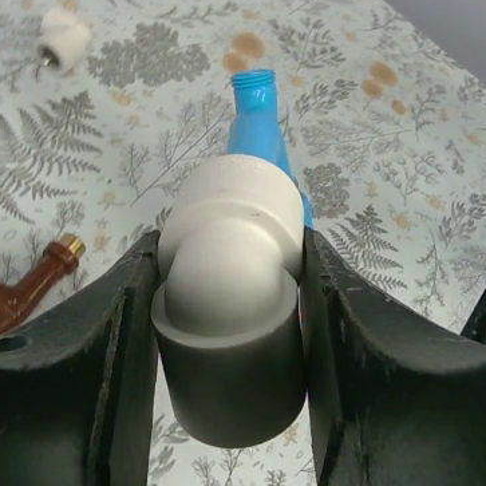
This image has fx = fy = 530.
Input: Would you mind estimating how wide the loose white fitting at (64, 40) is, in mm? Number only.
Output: 42
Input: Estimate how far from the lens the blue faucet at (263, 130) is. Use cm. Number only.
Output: 19.9
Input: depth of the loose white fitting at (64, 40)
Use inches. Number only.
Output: 18.4
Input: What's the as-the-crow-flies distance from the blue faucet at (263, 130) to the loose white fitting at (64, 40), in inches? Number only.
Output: 13.1
